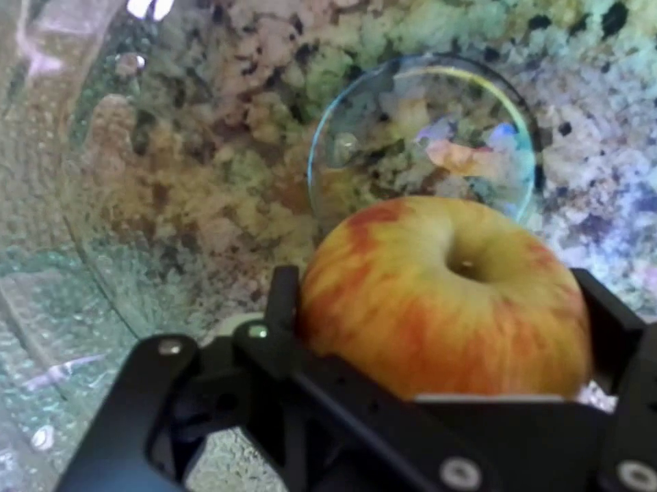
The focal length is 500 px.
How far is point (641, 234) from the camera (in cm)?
20.2
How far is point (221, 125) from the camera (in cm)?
19.2
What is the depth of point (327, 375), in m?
0.093
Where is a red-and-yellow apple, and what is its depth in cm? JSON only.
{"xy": [437, 322], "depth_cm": 11.2}
